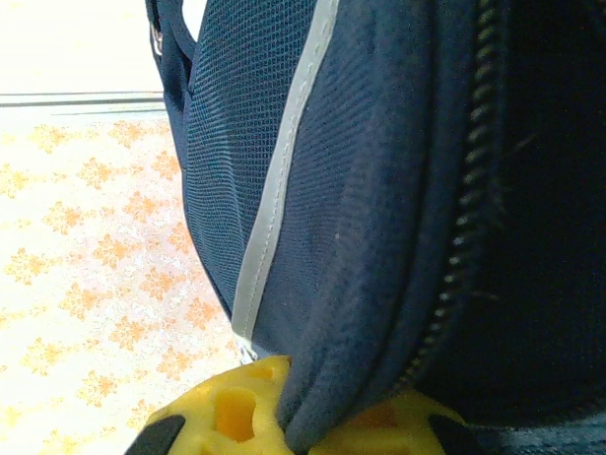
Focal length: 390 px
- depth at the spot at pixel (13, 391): 22.5 in
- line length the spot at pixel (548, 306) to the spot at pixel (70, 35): 26.0 in
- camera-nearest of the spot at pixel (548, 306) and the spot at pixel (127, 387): the spot at pixel (548, 306)
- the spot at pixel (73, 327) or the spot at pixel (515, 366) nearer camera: the spot at pixel (515, 366)
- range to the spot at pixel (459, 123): 2.0 in
